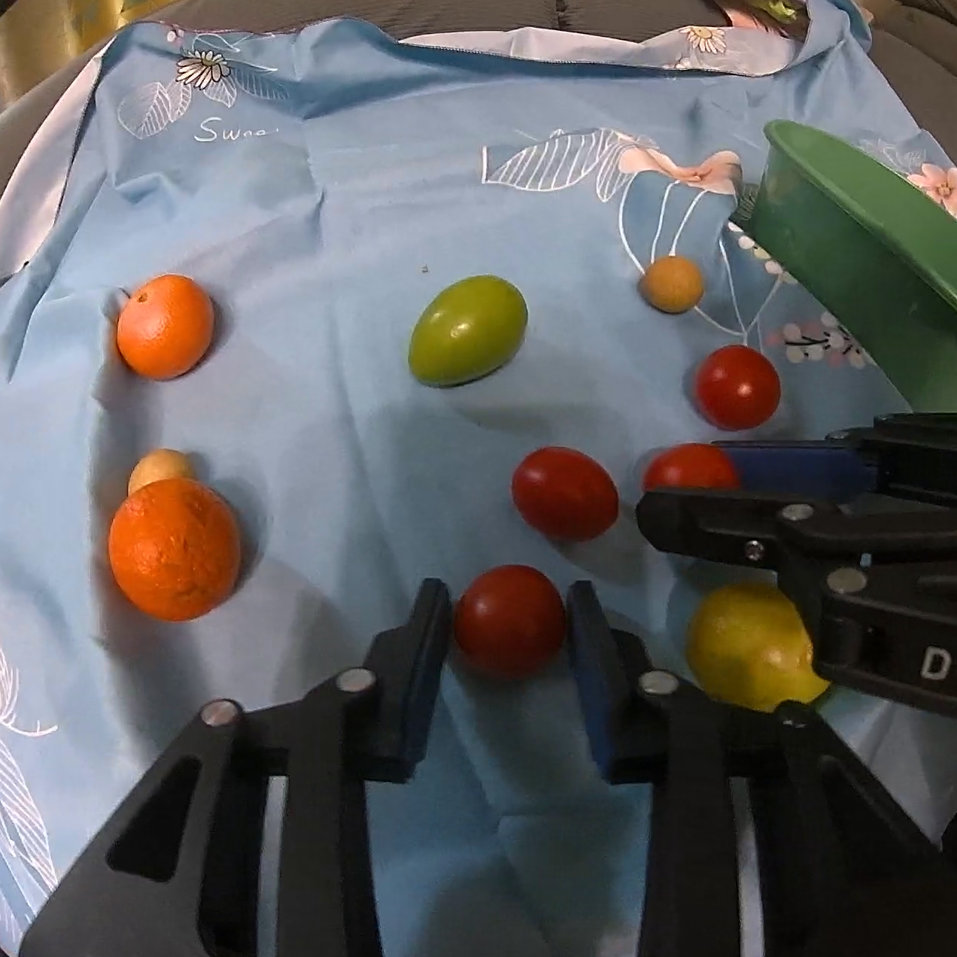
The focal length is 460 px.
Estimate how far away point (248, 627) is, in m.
0.116
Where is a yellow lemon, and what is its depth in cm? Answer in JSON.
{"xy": [746, 649], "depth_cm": 9.4}
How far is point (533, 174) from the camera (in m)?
0.206
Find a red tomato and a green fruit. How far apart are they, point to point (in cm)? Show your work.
Red tomato: pixel (510, 621), depth ~ 10.1 cm
Green fruit: pixel (467, 332), depth ~ 14.2 cm
Offset across the image ~ 8.0 cm
Depth offset = 14.2 - 10.1 = 4.1 cm
Straight-line distance = sqrt(offset across the image**2 + depth offset**2) = sqrt(8.0**2 + 4.1**2) = 9.0 cm
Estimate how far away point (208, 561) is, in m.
0.101
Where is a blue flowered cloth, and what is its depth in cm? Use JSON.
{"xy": [332, 211], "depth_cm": 17.7}
